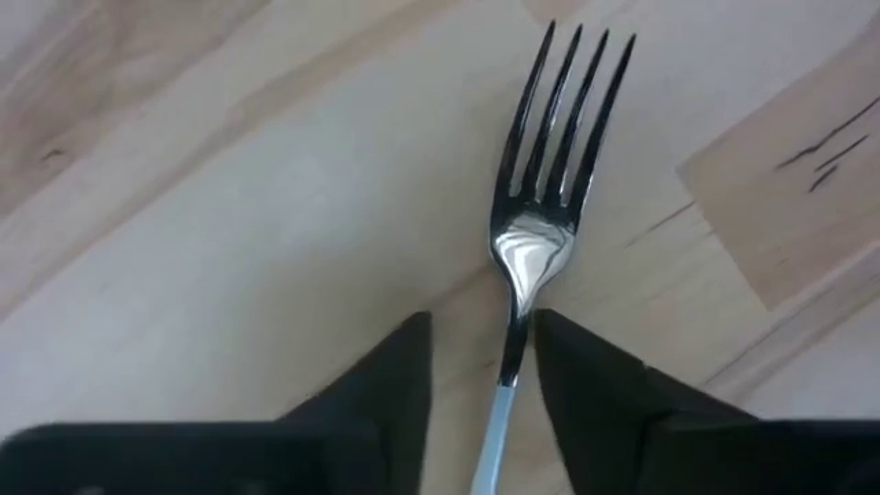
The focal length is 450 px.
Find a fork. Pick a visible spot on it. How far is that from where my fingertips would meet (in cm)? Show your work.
Where the fingertips would meet: at (484, 325), depth ≈ 10.9 cm
Fork: at (532, 220), depth ≈ 11.0 cm
Ahead = object depth - fingertip depth = 11.0 - 10.9 = 0.1 cm
Right of the fingertips ≈ 1.2 cm
Down from the fingertips ≈ -2.6 cm
Distance = √(ahead² + right² + down²) = √(0.1² + 1.2² + (-2.6)²) = 2.9 cm
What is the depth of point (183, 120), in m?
0.108
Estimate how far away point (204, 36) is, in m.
0.106
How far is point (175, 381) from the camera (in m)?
0.116
